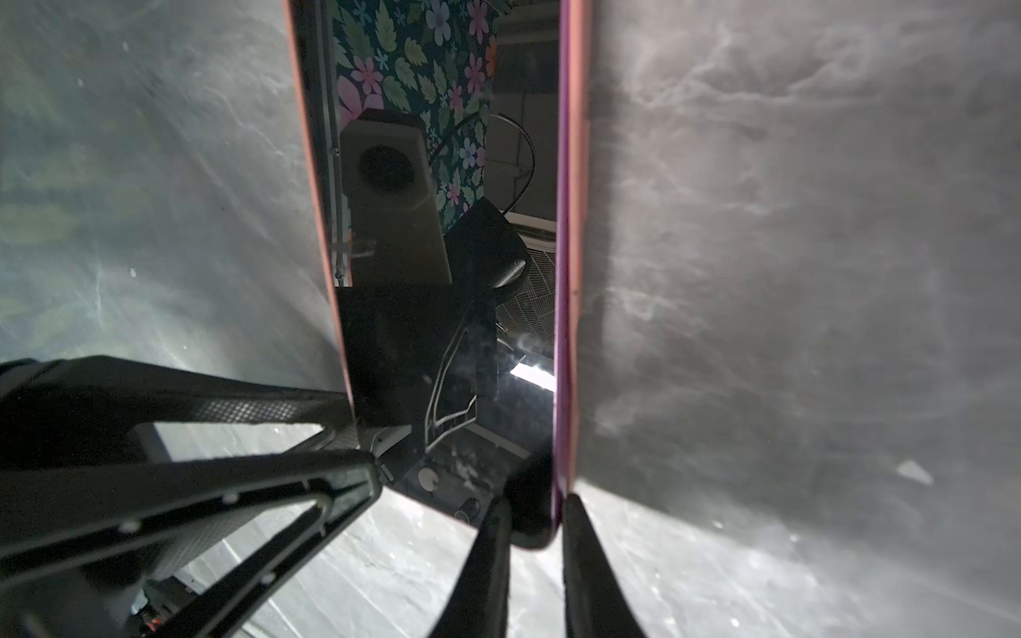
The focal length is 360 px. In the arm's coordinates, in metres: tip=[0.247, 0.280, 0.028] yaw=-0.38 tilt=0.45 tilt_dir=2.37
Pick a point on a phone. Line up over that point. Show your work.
Phone: at (437, 94)
Spot straight below the gripper: (542, 486)
Gap right in the image: about -0.029 m
Gap up in the image: about 0.097 m
Image right, in the arm's axes = (cos(yaw), sin(yaw)) = (cos(-0.38), sin(-0.38)) = (0.929, -0.371)
Image up, in the arm's axes = (-sin(yaw), cos(yaw)) = (0.371, 0.929)
Move = gap right * image right + gap up * image up = -0.029 * (0.929, -0.371) + 0.097 * (0.371, 0.929) = (0.009, 0.101) m
Goal = tip + move = (0.247, 0.280) + (0.009, 0.101) = (0.256, 0.381) m
Distance to move = sqrt(0.009^2 + 0.101^2) = 0.101 m
Lined up before moving (within 0.02 m)? 0.101 >= 0.02, so no
